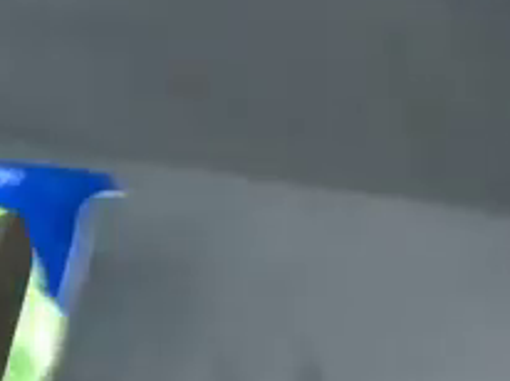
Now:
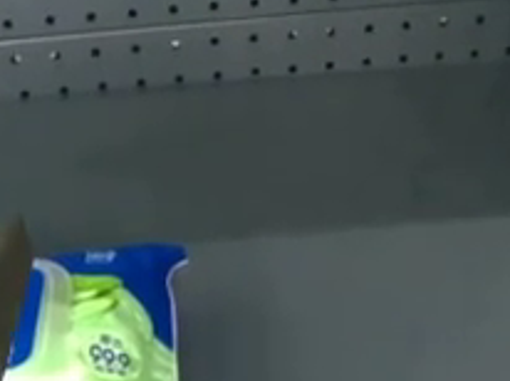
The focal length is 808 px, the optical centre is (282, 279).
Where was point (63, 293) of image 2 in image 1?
out of view
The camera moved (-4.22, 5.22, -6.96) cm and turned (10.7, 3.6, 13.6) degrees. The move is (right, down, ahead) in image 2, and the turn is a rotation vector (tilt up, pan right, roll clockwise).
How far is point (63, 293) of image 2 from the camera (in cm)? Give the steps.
Same point in image 1: out of view, so can't triangulate
Estimated depth ≈ 32.9 cm
